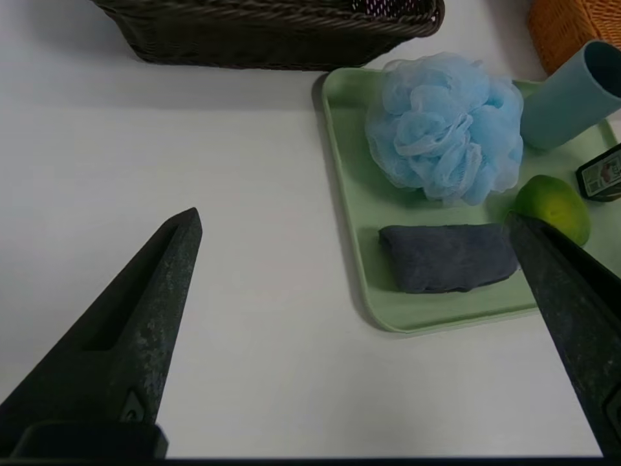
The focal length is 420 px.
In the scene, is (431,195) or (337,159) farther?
(337,159)

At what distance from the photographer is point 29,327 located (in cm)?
28.3

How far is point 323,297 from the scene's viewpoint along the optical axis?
344mm

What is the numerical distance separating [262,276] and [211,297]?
0.043 metres

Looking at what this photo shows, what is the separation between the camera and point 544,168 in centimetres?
46.7

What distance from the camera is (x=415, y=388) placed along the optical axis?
1.106 feet

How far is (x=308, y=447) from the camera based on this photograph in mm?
301

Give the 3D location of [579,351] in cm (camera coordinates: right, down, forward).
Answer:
(6.0, 2.6, 9.0)

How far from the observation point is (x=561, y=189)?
38.0 centimetres

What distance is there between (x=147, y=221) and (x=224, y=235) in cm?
5.9

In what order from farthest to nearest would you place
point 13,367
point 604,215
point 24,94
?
point 604,215 > point 24,94 > point 13,367

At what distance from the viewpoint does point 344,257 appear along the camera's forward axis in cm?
36.3

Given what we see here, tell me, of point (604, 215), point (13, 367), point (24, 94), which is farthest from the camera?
point (604, 215)

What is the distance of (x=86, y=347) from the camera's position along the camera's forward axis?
0.248 feet

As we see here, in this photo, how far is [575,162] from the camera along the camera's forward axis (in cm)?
48.5

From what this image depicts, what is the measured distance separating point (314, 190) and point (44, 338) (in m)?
0.233

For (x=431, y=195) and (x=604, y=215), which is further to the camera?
(x=604, y=215)

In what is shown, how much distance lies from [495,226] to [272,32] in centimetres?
25.3

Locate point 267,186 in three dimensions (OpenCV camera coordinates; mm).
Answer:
(-37, -40, 367)

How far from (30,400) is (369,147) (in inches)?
14.80

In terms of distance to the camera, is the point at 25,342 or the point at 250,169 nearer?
the point at 25,342

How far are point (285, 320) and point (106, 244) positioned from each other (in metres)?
0.147

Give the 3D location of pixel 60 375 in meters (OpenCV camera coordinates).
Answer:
(-0.041, 0.024, 0.070)
